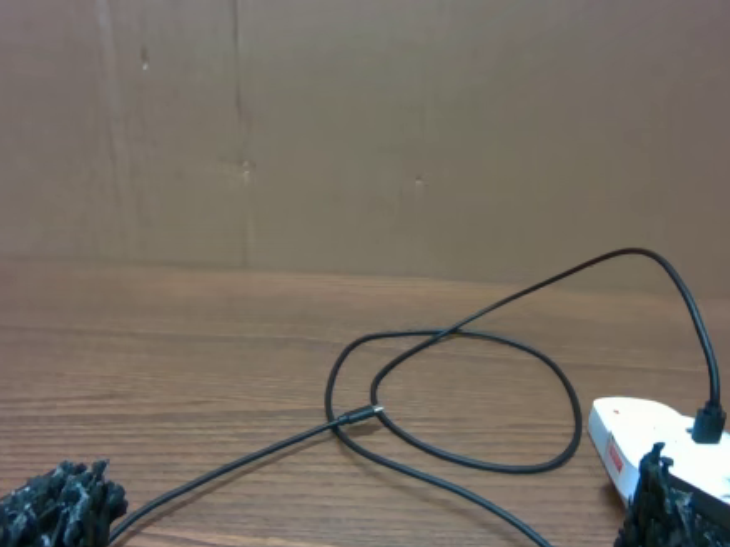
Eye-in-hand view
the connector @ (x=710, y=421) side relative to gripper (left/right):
Right
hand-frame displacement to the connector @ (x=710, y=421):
183 mm right, 111 mm down, 165 mm forward
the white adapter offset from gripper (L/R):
184 mm right
